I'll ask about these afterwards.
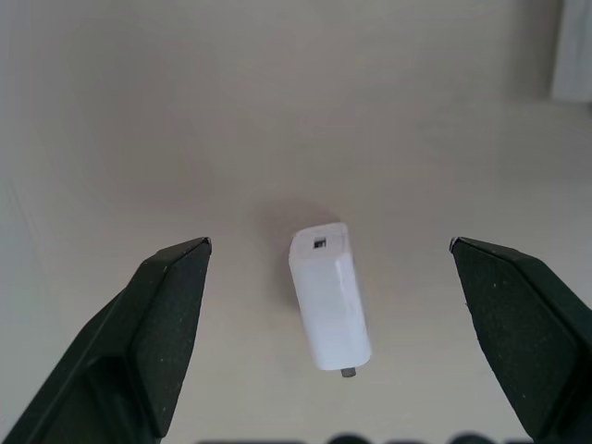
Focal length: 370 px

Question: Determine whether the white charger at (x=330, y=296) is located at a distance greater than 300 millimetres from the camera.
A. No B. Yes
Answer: A

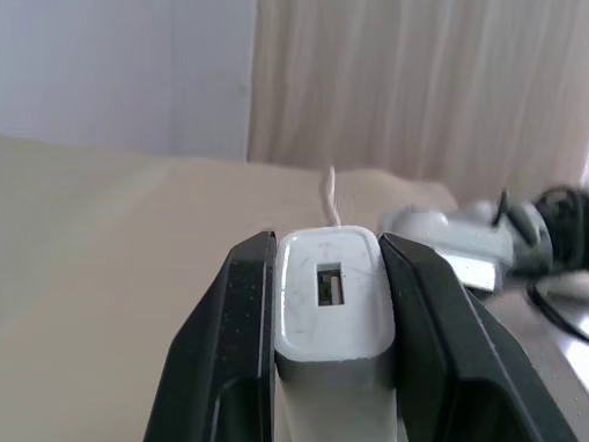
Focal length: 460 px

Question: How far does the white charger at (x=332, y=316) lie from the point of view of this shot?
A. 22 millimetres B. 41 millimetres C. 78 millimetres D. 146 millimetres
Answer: C

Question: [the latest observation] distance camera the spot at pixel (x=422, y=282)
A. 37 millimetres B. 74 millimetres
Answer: B

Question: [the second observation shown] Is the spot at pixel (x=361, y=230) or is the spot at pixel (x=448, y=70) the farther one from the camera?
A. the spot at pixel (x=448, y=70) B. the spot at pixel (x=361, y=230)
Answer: A

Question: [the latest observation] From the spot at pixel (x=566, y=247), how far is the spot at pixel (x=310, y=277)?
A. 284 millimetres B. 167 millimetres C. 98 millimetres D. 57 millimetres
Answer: A

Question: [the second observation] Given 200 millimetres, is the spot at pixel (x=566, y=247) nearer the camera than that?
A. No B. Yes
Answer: A

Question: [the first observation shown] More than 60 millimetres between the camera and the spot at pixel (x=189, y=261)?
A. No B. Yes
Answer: B

